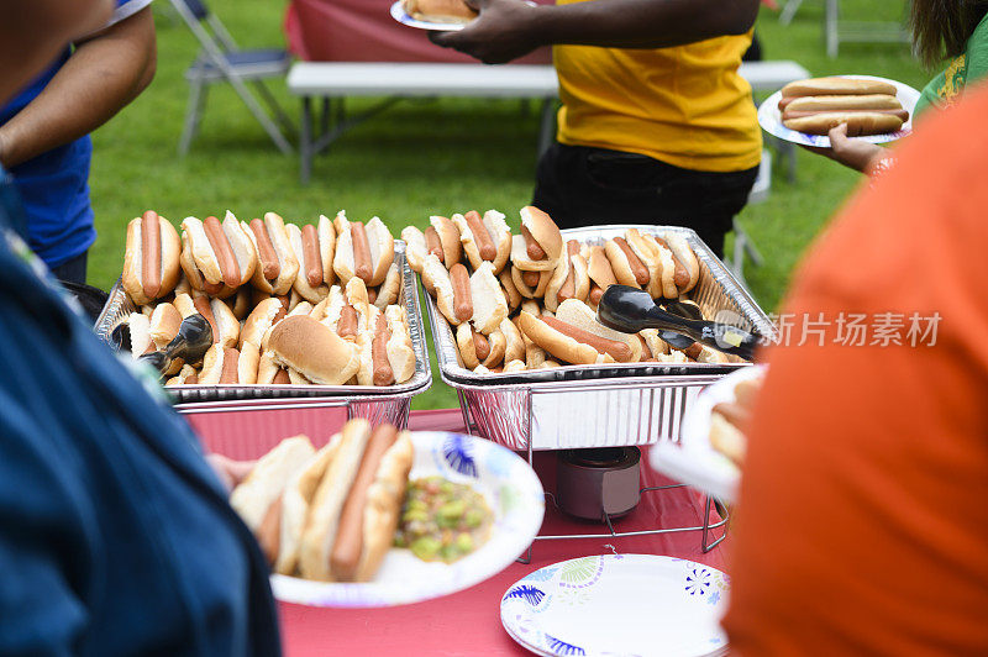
Query: Would the chafing dish wire stand near [603, 389] make it through a 0.5 feet-wide passage?
Result: No.
Query: Which one is more in the foreground, the black serving tongs near [653, 316] or the hot dog sausage near [357, 505]?
Result: The hot dog sausage.
Query: Measured side to side, is the black serving tongs near [653, 316] larger than 0.093 feet?
Result: Yes.
Query: Tell me how far into the scene the chafing dish wire stand near [603, 389] sits, measured from the camera. Measure in feet.
Result: About 5.1 feet.
Query: The white paper plate near [441, 577] — how long is it? Measure in feet.
Result: About 0.8 feet.
Query: Estimate how far from the lens the white paper plate near [441, 577] is. Measure in feet.
Result: About 3.9 feet.
Query: So how long's the hot dog bun near [353, 484]? Measure in feet.
Result: About 0.5 feet.
